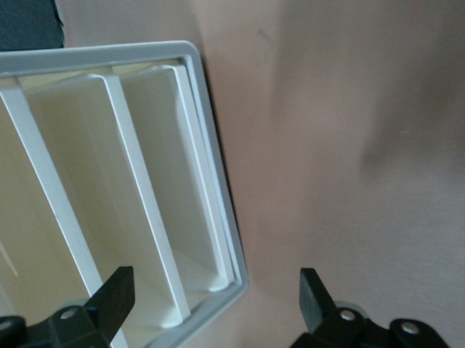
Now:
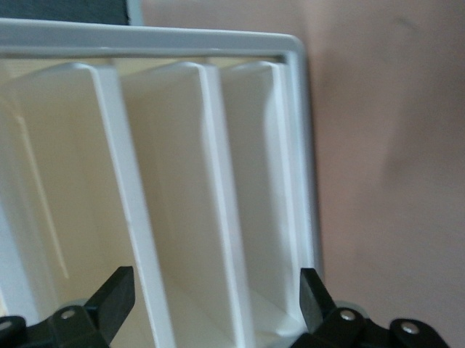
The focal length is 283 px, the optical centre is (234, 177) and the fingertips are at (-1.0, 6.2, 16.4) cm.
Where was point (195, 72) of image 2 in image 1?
[100, 81]
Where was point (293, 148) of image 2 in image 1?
[200, 136]
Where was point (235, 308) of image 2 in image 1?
[166, 273]
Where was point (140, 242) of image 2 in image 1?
[67, 230]
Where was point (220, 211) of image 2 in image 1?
[140, 196]
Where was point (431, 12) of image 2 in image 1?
[277, 28]
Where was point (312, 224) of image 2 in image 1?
[224, 196]
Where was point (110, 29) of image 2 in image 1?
[8, 55]
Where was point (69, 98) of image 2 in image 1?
out of view
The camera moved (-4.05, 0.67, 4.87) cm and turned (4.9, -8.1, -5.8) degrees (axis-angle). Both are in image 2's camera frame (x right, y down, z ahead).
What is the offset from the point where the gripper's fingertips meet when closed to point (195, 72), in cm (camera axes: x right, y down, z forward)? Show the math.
Same point in image 1: (100, 81)
Lens distortion: small
Corrected for the turn = (100, 81) rotated by (-4.9, 8.1, 5.8) degrees = (157, 101)
Shift in x = 157 − 195 = -38 px
Pixels from centre = 157 − 234 = -77 px
Depth = (focal length × move right − pixels from centre × move ahead) / shift = (283 × (-4.05) − (-77) × 4.87) / (-38) = (-1146.15 − (-374.99)) / (-38) = -771.16 / (-38) = 20.3 cm
Right of the camera = (x − centre x) × depth / focal length = (195 − 234) × 20.3 / 283 = -2.8 cm
Down from the camera = (y − centre y) × depth / focal length = (72 − 177) × 20.3 / 283 = -7.5 cm
Offset = (right, down, depth) − fingertips = (-2.8, -7.5, 20.3) − (-1.0, 6.2, 16.4) = (-1.8, -13.7, 3.9) cm
Would closing now pinch that exact spot? no
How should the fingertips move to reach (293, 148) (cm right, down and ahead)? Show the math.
Same point in image 1: (200, 136)
Lens distortion: small
Corrected for the turn = (200, 136) rotated by (-4.9, 8.1, 5.8) degrees = (243, 159)
Shift in x = 243 − 293 = -50 px
Pixels from centre = 243 − 234 = 9 px
Depth = (focal length × move right − pixels from centre × move ahead) / shift = (283 × (-4.05) − 9 × 4.87) / (-50) = (-1146.15 − 43.83) / (-50) = -1189.98 / (-50) = 23.8 cm
Right of the camera = (x − centre x) × depth / focal length = (293 − 234) × 23.8 / 283 = 5.0 cm
Down from the camera = (y − centre y) × depth / focal length = (148 − 177) × 23.8 / 283 = -2.4 cm
Offset = (right, down, depth) − fingertips = (5.0, -2.4, 23.8) − (-1.0, 6.2, 16.4) = (6.0, -8.6, 7.4) cm
Would closing now pinch that exact spot? no
